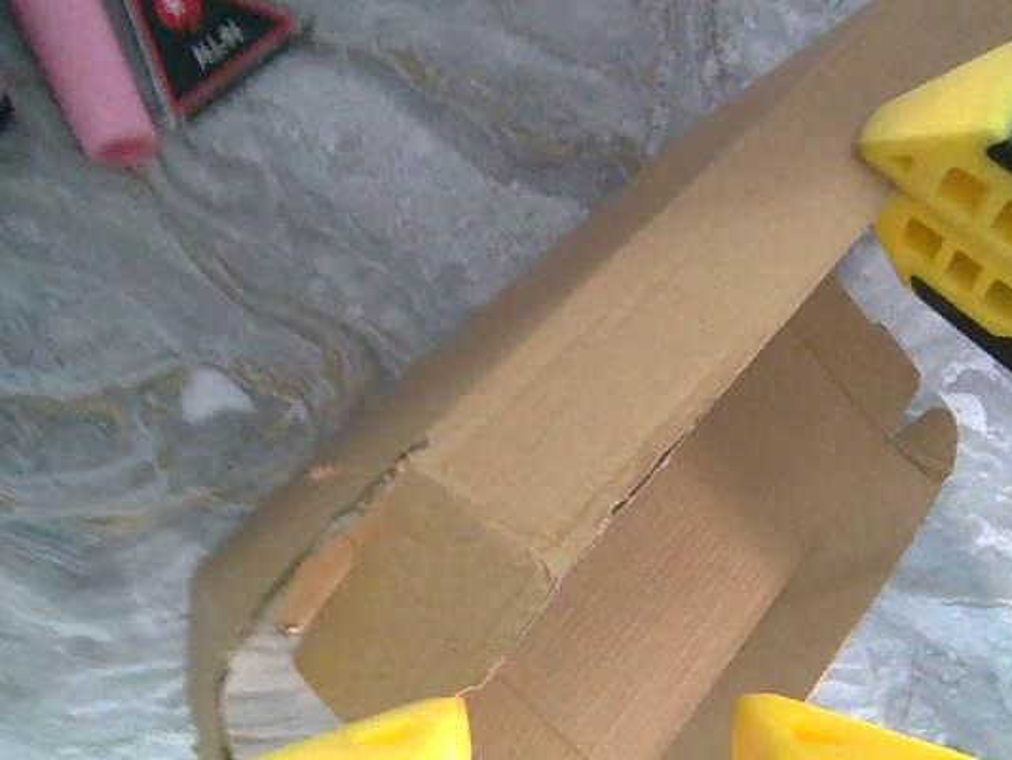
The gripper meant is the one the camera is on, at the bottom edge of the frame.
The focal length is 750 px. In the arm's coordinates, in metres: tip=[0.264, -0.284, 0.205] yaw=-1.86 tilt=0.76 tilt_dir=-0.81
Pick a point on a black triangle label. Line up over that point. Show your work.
Black triangle label: pixel (204, 42)
Where the gripper would land: (368, 653)
Gap right in the picture ≈ -0.069 m
Gap up in the picture ≈ 0.209 m
Picture right, in the arm's axes = (cos(yaw), sin(yaw)) = (cos(-1.86), sin(-1.86)) = (-0.285, -0.958)
Picture up, in the arm's axes = (-sin(yaw), cos(yaw)) = (0.958, -0.285)
Move = gap right × picture right + gap up × picture up = -0.069 × (-0.285, -0.958) + 0.209 × (0.958, -0.285) = (0.220, 0.007) m
Target = tip + move = (0.264, -0.284) + (0.220, 0.007) = (0.484, -0.277) m
Distance to move = √(0.220² + 0.007²) = 0.220 m
Lined up to begin with (within 0.02 m)? 0.220 ≥ 0.02, so no
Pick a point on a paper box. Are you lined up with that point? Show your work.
Paper box: pixel (536, 504)
Where the gripper would land: (368, 653)
Gap right in the picture ≈ 0.006 m
Gap up in the picture ≈ 0.034 m
Picture right, in the arm's axes = (cos(yaw), sin(yaw)) = (cos(-1.86), sin(-1.86)) = (-0.285, -0.958)
Picture up, in the arm's axes = (-sin(yaw), cos(yaw)) = (0.958, -0.285)
Move = gap right × picture right + gap up × picture up = 0.006 × (-0.285, -0.958) + 0.034 × (0.958, -0.285) = (0.031, -0.015) m
Target = tip + move = (0.264, -0.284) + (0.031, -0.015) = (0.295, -0.299) m
Distance to move = √(0.031² + (-0.015)²) = 0.034 m
Lined up (within 0.02 m)? 0.034 ≥ 0.02, so no
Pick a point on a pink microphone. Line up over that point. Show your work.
Pink microphone: pixel (69, 33)
Where the gripper would land: (368, 653)
Gap right in the picture ≈ -0.104 m
Gap up in the picture ≈ 0.188 m
Picture right, in the arm's axes = (cos(yaw), sin(yaw)) = (cos(-1.86), sin(-1.86)) = (-0.285, -0.958)
Picture up, in the arm's axes = (-sin(yaw), cos(yaw)) = (0.958, -0.285)
Move = gap right × picture right + gap up × picture up = -0.104 × (-0.285, -0.958) + 0.188 × (0.958, -0.285) = (0.210, 0.046) m
Target = tip + move = (0.264, -0.284) + (0.210, 0.046) = (0.474, -0.238) m
Distance to move = √(0.210² + 0.046²) = 0.215 m
Lined up to begin with (within 0.02 m)? 0.215 ≥ 0.02, so no
